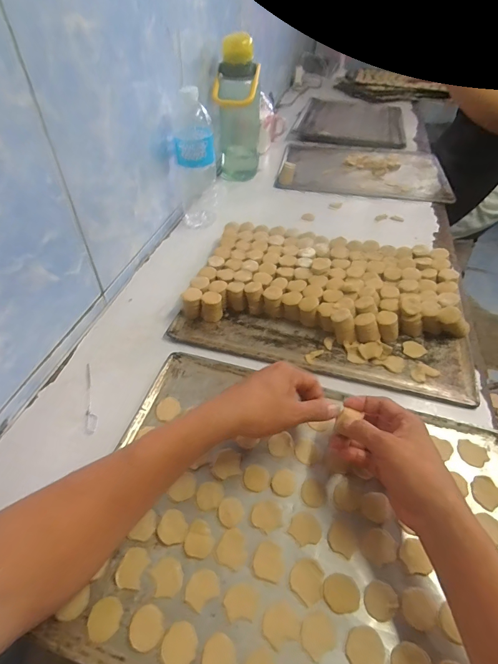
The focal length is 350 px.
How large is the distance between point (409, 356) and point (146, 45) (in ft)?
2.101

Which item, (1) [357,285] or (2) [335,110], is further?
(2) [335,110]

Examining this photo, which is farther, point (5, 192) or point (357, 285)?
point (357, 285)

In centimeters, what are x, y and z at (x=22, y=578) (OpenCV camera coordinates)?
(-16.4, 17.9, 25.3)

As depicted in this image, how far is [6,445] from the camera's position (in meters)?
0.431

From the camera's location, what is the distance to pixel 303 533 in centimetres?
35.6

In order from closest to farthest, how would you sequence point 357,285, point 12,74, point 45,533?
point 45,533 < point 12,74 < point 357,285

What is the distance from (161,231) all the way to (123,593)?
634 millimetres

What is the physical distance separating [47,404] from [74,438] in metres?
0.071

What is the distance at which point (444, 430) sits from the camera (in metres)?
0.437

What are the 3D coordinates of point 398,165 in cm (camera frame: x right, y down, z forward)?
(44.2, -49.2, 103.0)

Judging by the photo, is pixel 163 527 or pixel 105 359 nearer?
pixel 163 527

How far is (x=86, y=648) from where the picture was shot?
0.297 meters

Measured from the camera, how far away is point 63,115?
1.416 feet

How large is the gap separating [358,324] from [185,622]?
0.408 m

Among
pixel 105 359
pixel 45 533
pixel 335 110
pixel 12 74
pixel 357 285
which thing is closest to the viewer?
pixel 45 533

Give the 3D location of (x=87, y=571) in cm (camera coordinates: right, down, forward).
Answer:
(-13.3, 19.8, 28.7)

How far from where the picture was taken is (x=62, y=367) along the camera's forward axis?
513mm

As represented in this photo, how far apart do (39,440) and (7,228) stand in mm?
255

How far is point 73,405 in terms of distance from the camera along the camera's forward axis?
18.22 inches

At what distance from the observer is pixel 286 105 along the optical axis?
1.515m

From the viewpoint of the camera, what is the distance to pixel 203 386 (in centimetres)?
47.7

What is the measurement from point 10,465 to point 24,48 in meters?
0.460
